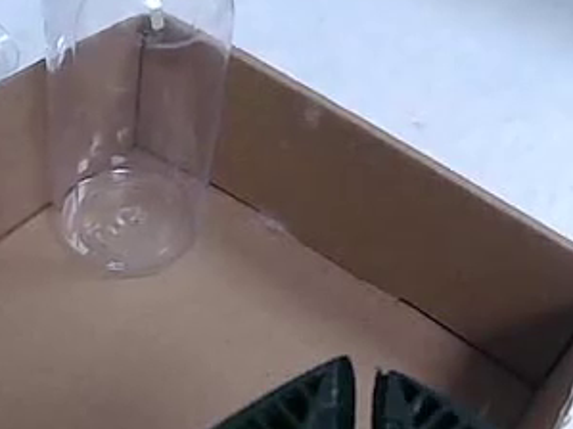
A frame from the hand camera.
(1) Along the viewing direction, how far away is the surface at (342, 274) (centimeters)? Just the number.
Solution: 27.1
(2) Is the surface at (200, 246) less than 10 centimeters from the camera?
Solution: No.
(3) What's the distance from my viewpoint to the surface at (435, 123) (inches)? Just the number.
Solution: 13.1
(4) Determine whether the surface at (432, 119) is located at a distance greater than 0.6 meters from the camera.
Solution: No.
